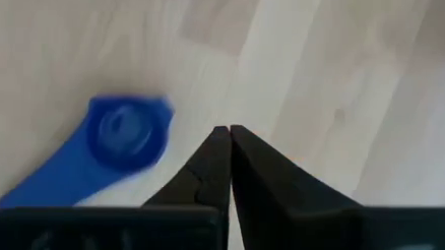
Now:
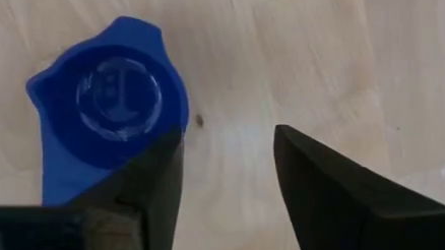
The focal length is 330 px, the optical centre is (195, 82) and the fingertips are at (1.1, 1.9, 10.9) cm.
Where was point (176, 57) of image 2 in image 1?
[173, 131]
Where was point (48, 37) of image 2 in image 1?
[109, 69]
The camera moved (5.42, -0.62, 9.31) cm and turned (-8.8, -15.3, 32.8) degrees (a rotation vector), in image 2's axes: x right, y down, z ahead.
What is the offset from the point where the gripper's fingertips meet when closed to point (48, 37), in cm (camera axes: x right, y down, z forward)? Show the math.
Match in image 1: (109, 69)
Lens distortion: small
Corrected for the turn = (109, 69) rotated by (8.8, 15.3, -32.8) degrees = (187, 45)
Parallax in x = 187 - 48 = 139 px
Pixels from centre = 187 - 195 = -8 px
Depth = (focal length * move right - pixels from centre * move ahead) / parallax = (330 * 5.42 - (-8) * 9.31) / 139 = (1788.6 - (-74.48)) / 139 = 1863.08 / 139 = 13.4 cm
Right of the camera = (x - centre x) * depth / focal length = (48 - 195) * 13.4 / 330 = -6.0 cm
Down from the camera = (y - centre y) * depth / focal length = (37 - 82) * 13.4 / 330 = -1.8 cm
Offset = (right, down, depth) - fingertips = (-6.0, -1.8, 13.4) - (1.1, 1.9, 10.9) = (-7.1, -3.7, 2.5) cm
Between the fingers? no
